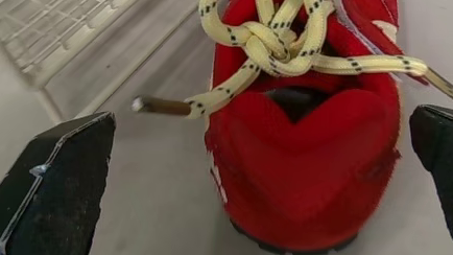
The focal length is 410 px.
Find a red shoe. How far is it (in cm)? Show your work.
Position in the image: (300, 137)
Endpoints: (200, 15), (398, 134)
Span in the image = √((398 − 200)² + (134 − 15)²) = 231 px
Physical span ≈ 6.0 cm
Distance = focal length × physical span ÷ span in the image = 410 × 6.0 ÷ 231 = 10.6 cm
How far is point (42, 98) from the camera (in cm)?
14.6
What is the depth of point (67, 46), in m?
0.143
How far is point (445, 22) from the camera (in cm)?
17.6
